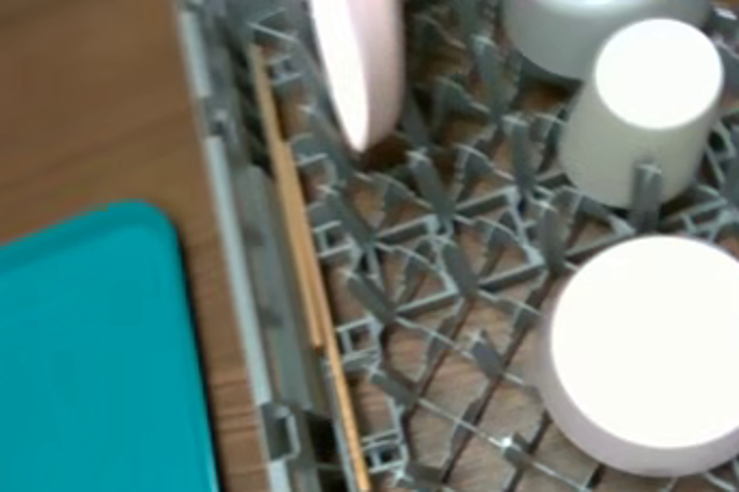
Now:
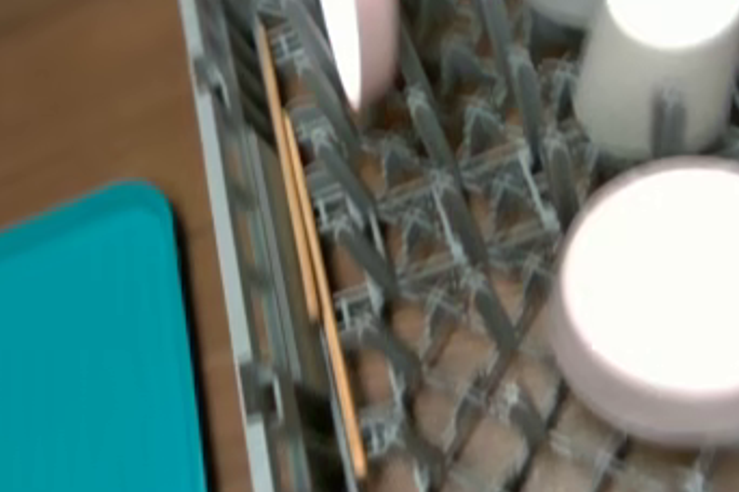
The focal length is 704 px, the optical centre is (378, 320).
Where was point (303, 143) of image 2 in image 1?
[303, 173]
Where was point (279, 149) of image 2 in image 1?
[279, 178]
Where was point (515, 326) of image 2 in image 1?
[501, 354]
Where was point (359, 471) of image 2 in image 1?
[362, 485]
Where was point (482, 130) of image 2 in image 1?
[473, 168]
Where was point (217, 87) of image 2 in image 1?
[222, 125]
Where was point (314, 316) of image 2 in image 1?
[317, 342]
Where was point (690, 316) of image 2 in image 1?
[661, 374]
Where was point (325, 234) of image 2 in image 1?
[325, 261]
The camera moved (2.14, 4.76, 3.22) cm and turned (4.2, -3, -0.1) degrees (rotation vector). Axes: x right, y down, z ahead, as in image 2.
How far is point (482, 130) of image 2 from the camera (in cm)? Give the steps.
In image 1: (473, 168)
Lens distortion: small
With the camera's turn undone = (473, 168) rotated by (-4.2, 3, 0.1) degrees = (510, 220)
Parallax in y = 220 - 130 = 90 px
Pixels from centre = 220 - 320 = -100 px
Depth = (focal length × move down - pixels from centre × move ahead) / parallax = (704 × 4.76 - (-100) × 3.22) / 90 = (3351.04 - (-322)) / 90 = 3673.04 / 90 = 40.8 cm
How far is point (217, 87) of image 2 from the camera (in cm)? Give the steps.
In image 1: (222, 125)
Lens distortion: small
With the camera's turn undone = (222, 125) rotated by (-4.2, 3, 0.1) degrees = (263, 181)
Parallax in y = 181 - 87 = 94 px
Pixels from centre = 181 - 320 = -139 px
Depth = (focal length × move down - pixels from centre × move ahead) / parallax = (704 × 4.76 - (-139) × 3.22) / 94 = (3351.04 - (-447.58)) / 94 = 3798.62 / 94 = 40.4 cm
